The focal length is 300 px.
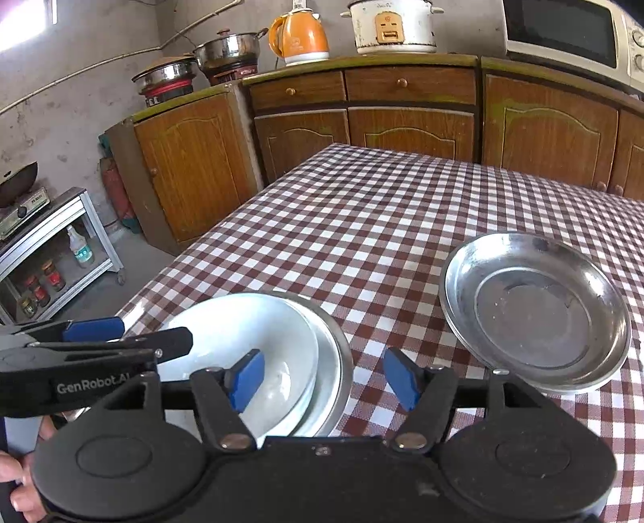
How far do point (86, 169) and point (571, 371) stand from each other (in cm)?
216.0

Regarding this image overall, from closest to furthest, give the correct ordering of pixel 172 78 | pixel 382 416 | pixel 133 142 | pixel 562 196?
pixel 382 416
pixel 562 196
pixel 133 142
pixel 172 78

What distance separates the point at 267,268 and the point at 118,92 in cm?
198.9

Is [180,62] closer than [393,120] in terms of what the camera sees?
No

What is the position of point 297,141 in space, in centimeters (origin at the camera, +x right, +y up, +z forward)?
(-8.6, 46.8, 92.8)

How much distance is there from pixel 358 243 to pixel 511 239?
0.192 m

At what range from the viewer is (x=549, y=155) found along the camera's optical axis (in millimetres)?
538

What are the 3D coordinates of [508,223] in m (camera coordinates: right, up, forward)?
(0.269, 0.084, 0.369)

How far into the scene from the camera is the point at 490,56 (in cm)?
74.9

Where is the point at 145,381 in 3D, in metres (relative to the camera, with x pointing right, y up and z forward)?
(-0.053, -0.030, 0.074)

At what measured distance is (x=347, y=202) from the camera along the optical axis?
1.522 feet

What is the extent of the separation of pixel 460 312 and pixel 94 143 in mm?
2069

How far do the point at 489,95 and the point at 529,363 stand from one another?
66.4 cm

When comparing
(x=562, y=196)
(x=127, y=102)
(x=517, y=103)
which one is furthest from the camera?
(x=127, y=102)

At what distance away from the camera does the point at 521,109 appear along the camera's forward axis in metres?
0.514

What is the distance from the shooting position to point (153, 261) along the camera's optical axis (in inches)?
51.14

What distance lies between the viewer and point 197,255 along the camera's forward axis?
1.285 ft

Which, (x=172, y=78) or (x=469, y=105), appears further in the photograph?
(x=172, y=78)

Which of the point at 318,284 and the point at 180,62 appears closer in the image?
the point at 318,284

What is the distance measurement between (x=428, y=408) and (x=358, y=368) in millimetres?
181

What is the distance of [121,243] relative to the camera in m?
1.542

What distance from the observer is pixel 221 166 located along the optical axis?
1.027 metres

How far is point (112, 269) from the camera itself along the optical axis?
1.132 meters
